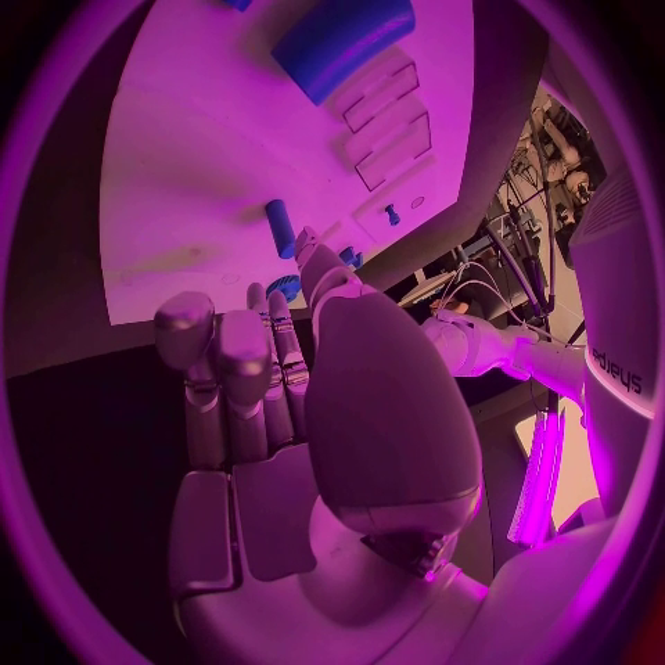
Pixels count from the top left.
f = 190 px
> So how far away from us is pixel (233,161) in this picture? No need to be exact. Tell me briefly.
It's roughly 4in from the lens.
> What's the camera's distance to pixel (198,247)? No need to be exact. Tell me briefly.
About 5in.
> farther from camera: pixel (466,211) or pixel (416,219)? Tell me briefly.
Farther: pixel (466,211)
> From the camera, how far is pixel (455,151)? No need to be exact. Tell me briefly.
Around 6in.
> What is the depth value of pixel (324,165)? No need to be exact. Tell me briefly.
It's about 5in away.
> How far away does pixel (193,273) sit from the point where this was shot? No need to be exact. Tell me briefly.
Somewhere near 6in.
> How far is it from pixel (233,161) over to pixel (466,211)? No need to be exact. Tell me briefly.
roughly 18in
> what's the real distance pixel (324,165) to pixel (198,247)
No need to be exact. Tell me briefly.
Somewhere around 5in.
